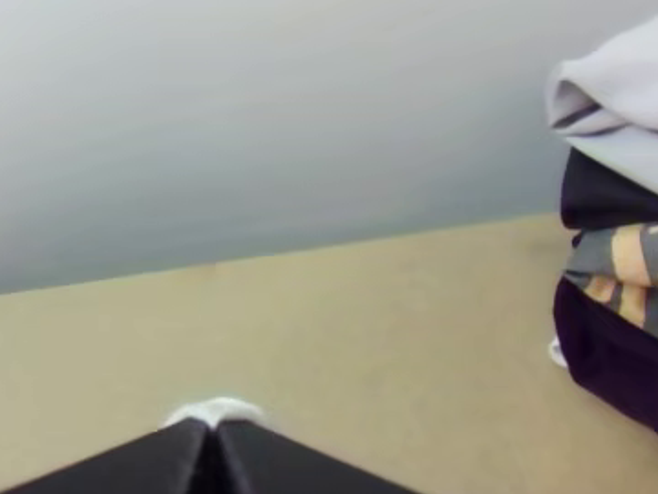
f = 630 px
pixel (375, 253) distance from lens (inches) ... 20.6
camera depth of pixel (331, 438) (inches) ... 15.5
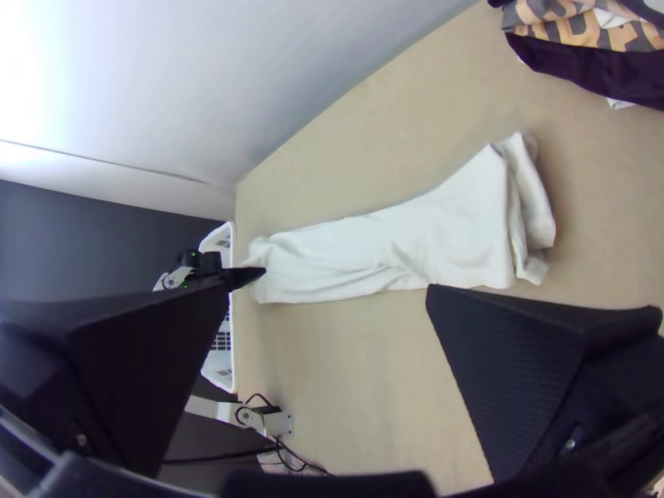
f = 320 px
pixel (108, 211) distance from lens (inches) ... 58.4
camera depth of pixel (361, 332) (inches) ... 19.8
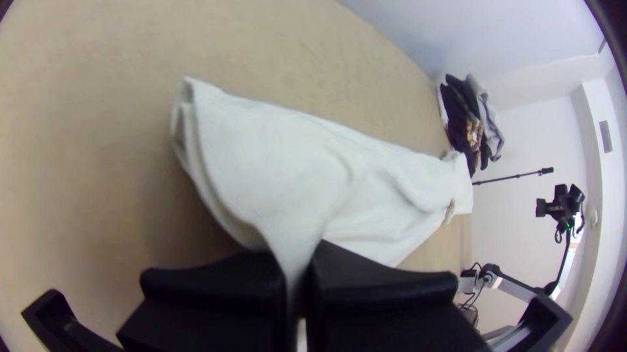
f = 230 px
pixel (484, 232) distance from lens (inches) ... 44.4
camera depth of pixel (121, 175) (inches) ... 3.6
